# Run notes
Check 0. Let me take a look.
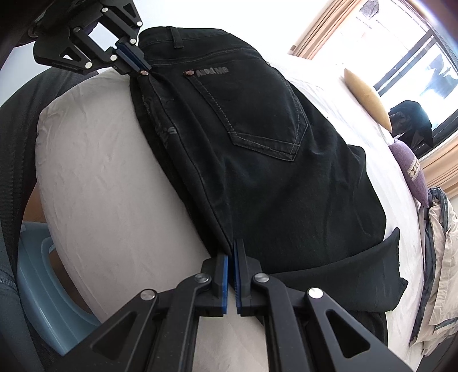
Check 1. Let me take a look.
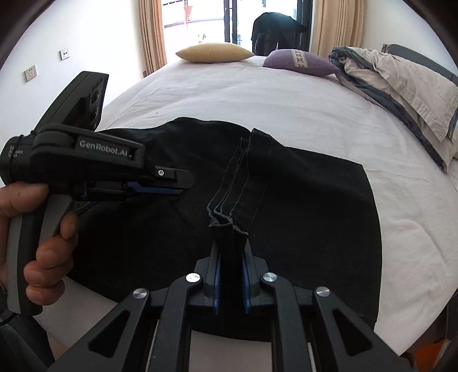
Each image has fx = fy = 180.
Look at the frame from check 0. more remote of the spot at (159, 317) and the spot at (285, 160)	the spot at (285, 160)
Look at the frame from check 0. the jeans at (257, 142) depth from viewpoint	6.4 in
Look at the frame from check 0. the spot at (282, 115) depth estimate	7.0 in
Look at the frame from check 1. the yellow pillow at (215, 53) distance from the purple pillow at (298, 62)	18.9 in
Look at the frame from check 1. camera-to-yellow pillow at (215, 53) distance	30.6 in
